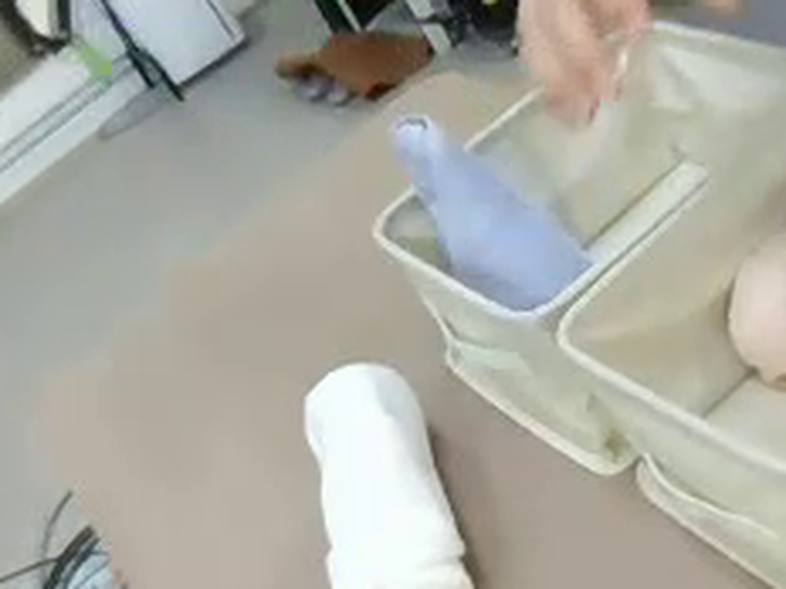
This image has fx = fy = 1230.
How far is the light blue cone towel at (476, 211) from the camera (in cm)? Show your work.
Real size ~ 7.2 cm
Endpoints: (440, 245), (514, 176)
Apparent size = sqrt((514 - 440)**2 + (245 - 176)**2) = 101 px
Depth = focal length * real size / apparent size = 1230 * 7.2 / 101 = 87.7 cm
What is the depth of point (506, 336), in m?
0.766
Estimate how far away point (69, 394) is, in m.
1.210
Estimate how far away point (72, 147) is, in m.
4.412
